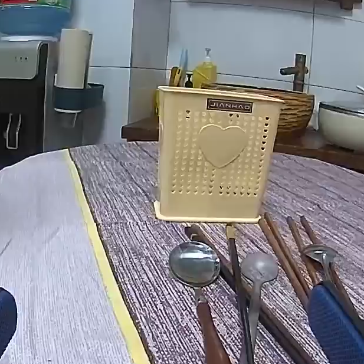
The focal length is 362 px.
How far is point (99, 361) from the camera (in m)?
0.207
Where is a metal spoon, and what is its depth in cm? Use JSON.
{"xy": [259, 268], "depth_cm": 31.0}
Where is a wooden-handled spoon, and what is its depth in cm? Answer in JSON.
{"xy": [196, 265], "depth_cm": 30.3}
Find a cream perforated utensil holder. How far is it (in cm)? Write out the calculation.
Location: (217, 162)
Endpoints: (212, 221), (220, 92)
Apparent size = √((220 - 212)² + (221 - 92)²) = 129 px
Real size ≈ 15.3 cm
Depth = focal length × real size / apparent size = 362 × 15.3 / 129 = 42.9 cm
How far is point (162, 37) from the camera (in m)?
1.335
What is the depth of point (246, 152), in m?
0.408
